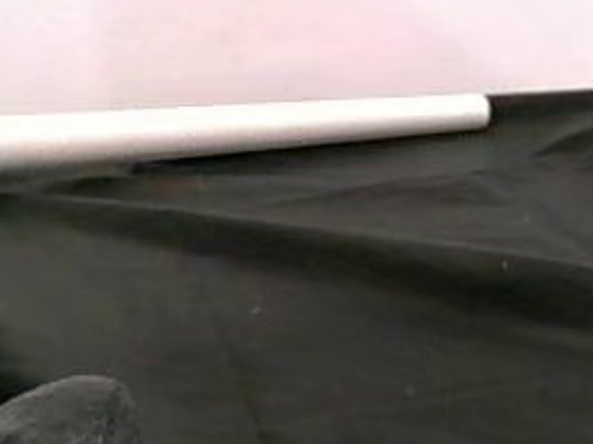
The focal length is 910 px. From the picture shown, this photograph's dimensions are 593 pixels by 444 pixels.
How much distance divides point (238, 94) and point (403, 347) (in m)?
0.433

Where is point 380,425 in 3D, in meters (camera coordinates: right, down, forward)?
(0.029, 0.070, 0.304)

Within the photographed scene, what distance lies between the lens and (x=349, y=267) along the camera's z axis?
1.448ft

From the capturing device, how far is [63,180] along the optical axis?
61.4 centimetres

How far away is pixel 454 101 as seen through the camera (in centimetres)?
69.8

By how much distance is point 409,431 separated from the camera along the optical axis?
30.0cm

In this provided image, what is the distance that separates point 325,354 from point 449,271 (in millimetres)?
92

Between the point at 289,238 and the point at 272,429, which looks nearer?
the point at 272,429

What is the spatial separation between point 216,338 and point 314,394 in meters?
0.064

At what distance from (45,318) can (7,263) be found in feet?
0.270

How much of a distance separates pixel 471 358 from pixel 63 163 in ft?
1.268

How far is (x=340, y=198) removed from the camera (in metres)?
0.552

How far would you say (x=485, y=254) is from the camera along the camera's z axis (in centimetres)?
43.3

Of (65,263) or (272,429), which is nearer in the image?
(272,429)

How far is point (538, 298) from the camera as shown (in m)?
0.393

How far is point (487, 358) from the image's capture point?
13.74 inches

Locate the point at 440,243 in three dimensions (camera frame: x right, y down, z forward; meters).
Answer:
(0.072, 0.011, 0.446)

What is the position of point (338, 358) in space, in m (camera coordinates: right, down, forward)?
(0.017, 0.054, 0.354)

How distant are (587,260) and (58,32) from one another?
1.496 feet

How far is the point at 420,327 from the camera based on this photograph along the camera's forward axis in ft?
1.246
